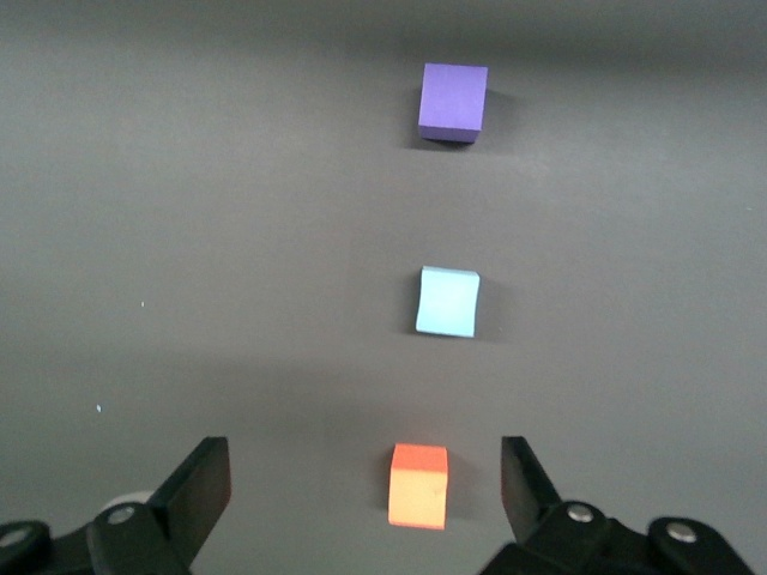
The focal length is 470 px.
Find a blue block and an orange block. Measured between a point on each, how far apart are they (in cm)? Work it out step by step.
Blue block: at (446, 301), depth ≈ 49.1 cm
Orange block: at (418, 485), depth ≈ 49.6 cm
Difference in the image plane ≈ 20.1 cm
Depth difference = 49.6 - 49.1 = 0.5 cm
Straight-line distance = √(difference in the image plane² + depth difference²) = √(20.1² + 0.5²) = 20.1 cm
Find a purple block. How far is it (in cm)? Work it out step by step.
Pixel: (454, 101)
Opposite edges: (449, 140), (455, 65)
Size in the image = √((455 - 449)² + (140 - 65)²) = 75 px
Actual size ≈ 7.3 cm
Depth = focal length × actual size / size in the image = 470 × 7.3 / 75 = 45.7 cm
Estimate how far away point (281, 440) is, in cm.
57.1
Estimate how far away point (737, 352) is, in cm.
50.5
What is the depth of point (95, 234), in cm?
56.7
